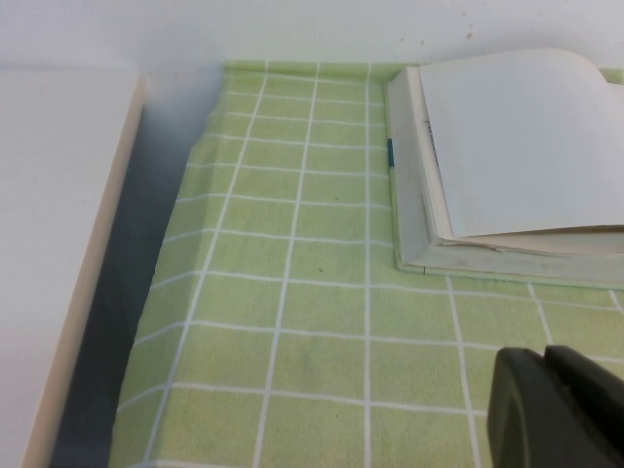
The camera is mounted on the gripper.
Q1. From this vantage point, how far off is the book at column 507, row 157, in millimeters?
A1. Approx. 416 millimeters.

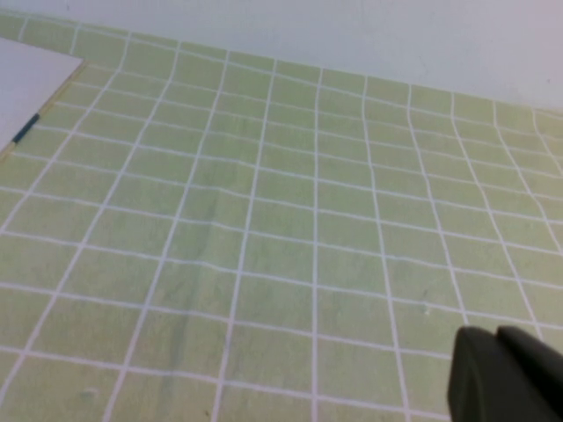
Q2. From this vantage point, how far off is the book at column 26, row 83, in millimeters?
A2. Approx. 450 millimeters.

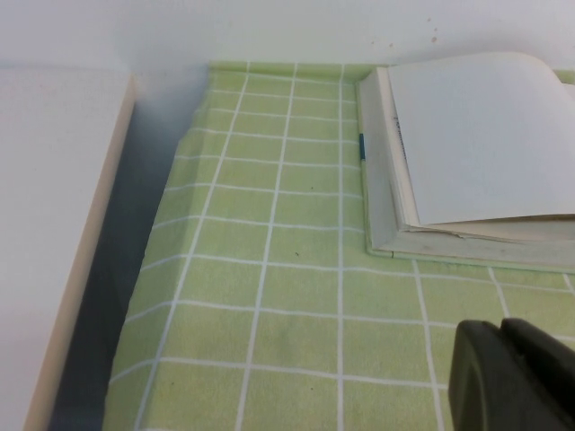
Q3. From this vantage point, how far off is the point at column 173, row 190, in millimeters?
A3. Approx. 448 millimeters.

